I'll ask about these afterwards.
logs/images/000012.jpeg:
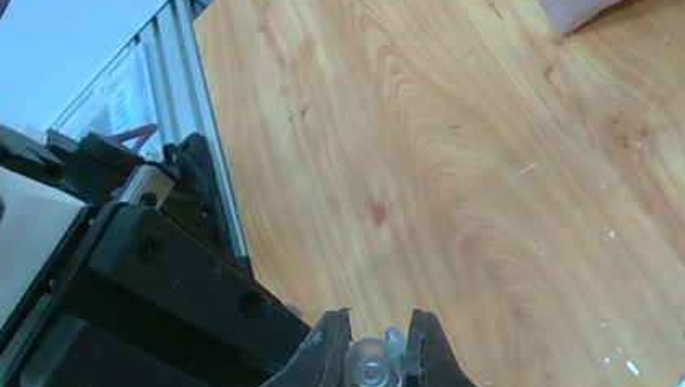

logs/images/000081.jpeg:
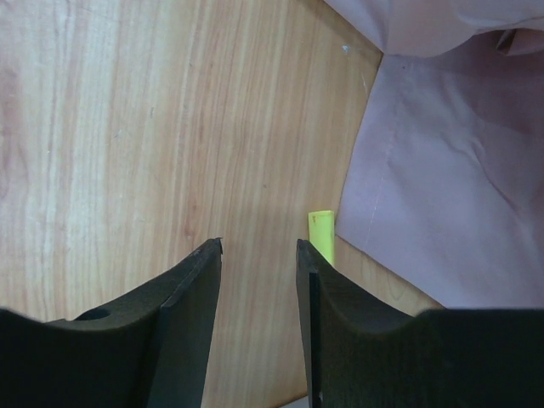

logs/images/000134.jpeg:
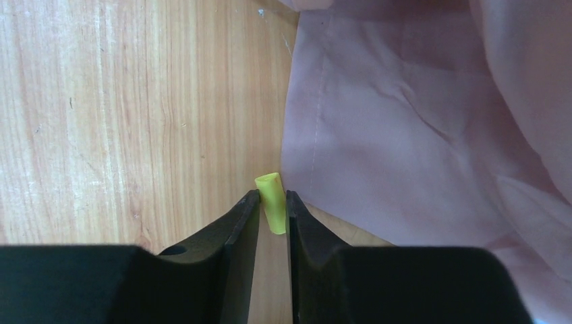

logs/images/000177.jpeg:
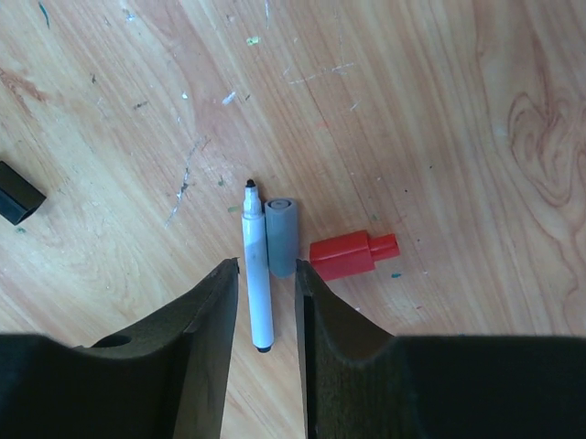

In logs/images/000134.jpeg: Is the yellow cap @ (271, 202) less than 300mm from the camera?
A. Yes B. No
A
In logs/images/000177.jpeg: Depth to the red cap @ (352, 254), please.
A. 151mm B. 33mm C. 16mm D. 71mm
A
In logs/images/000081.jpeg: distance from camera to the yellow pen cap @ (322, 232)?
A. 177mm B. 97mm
A
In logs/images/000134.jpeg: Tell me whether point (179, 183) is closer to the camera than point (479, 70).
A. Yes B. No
A
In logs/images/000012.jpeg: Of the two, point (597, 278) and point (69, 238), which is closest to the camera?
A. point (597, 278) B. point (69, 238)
B
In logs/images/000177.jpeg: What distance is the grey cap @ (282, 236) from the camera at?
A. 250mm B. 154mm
B
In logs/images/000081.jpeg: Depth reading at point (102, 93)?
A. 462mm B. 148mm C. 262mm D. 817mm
B
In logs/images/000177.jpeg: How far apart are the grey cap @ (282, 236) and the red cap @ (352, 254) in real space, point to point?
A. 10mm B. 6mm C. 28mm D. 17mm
C
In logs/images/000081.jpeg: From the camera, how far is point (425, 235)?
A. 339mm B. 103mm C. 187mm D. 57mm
C
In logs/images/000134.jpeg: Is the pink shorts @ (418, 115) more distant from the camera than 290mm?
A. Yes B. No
B
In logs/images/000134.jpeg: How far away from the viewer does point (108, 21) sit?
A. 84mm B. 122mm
B
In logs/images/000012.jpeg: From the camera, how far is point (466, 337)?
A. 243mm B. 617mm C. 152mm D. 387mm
D
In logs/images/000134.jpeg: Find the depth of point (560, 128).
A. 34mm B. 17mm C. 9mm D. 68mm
D
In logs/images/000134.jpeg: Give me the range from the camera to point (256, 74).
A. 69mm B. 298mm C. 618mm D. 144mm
D
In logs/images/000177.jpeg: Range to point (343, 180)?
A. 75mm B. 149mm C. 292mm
B
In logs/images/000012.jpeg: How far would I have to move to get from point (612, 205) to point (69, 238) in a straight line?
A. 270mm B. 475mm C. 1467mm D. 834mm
A
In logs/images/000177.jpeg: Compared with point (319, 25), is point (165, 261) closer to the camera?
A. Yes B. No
B
